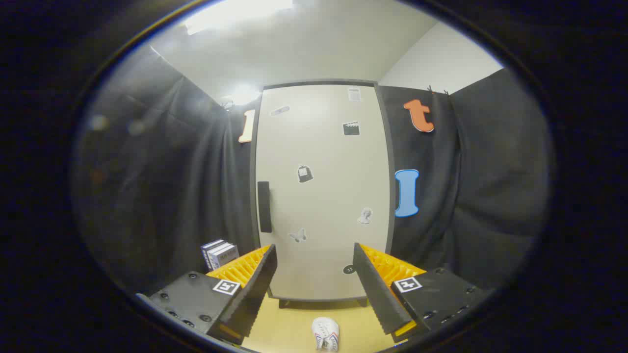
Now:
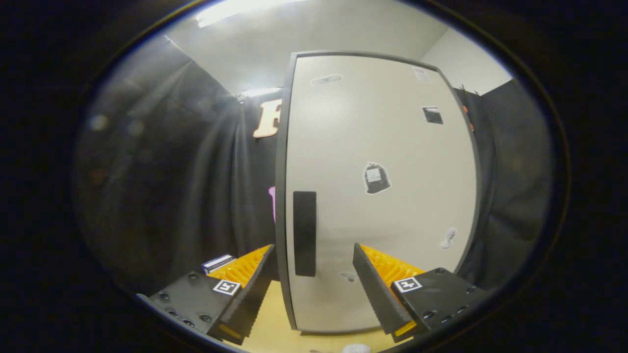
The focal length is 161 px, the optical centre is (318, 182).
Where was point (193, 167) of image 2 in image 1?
[190, 169]
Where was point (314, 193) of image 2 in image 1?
[267, 182]
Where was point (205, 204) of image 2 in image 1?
[201, 199]
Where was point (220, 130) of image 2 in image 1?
[210, 136]
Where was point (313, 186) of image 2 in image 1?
[269, 179]
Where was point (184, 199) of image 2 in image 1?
[184, 196]
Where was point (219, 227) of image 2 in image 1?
[212, 219]
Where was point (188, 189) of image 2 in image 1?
[187, 187]
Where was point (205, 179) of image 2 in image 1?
[200, 178]
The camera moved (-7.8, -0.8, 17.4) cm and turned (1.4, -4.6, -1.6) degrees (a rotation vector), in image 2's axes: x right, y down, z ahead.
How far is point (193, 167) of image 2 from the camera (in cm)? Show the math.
Match in image 1: (190, 169)
Lens distortion: too large to triangulate
Estimated depth ≈ 58.5 cm
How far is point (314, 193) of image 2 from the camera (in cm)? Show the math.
Match in image 1: (267, 182)
Lens distortion: small
Without the rotation = (267, 182) rotated by (-1.4, 4.6, 1.6) degrees = (281, 185)
Parallax in x = 281 − 314 = -33 px
Pixels from centre = 281 − 318 = -37 px
Depth = (focal length × move right − pixels from centre × move ahead) / parallax = (161 × (-7.8) − (-37) × 17.4) / (-33) = (-1255.8 − (-643.8)) / (-33) = -612 / (-33) = 18.5 cm
